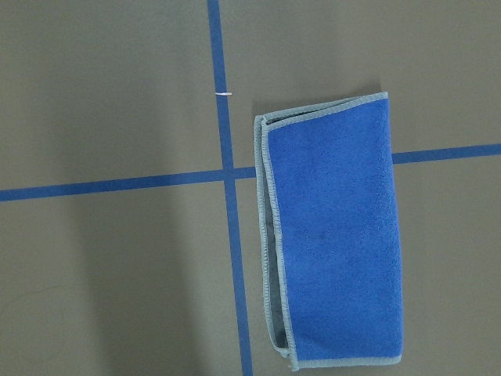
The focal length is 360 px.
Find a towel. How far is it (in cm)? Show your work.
Location: (327, 201)
Opposite edges: (260, 236), (398, 227)
Span in pixels = √((398 − 260)² + (236 − 227)²) = 138 px
Real span ≈ 12.5 cm
Distance from the camera = focal length × real span / span in pixels = 360 × 12.5 / 138 = 32.6 cm
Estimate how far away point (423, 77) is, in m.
0.325
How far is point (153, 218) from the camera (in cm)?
33.3
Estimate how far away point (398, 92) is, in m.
0.327
